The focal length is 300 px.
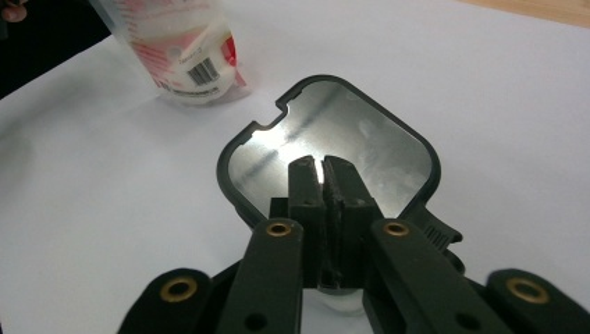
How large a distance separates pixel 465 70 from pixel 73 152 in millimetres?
399

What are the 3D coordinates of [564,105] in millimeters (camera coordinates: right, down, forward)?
(202, -46, 225)

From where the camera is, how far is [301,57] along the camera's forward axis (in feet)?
1.074

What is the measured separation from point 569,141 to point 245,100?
0.265 m

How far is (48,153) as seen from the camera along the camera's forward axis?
0.330 m

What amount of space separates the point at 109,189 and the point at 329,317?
228 millimetres

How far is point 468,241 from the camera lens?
18.5cm

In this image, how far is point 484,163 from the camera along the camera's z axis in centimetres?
21.2

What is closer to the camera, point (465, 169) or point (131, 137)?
point (465, 169)

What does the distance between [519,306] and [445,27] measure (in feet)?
1.065

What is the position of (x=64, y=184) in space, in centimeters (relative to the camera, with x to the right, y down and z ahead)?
(-22.8, 1.8, 29.8)

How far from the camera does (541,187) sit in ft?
0.638

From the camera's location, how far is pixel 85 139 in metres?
0.329

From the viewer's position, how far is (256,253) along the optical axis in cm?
6.4

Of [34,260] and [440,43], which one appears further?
[440,43]

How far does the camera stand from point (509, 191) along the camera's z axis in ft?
0.648

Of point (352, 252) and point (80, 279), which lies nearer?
point (352, 252)

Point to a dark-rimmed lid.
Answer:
[327, 149]
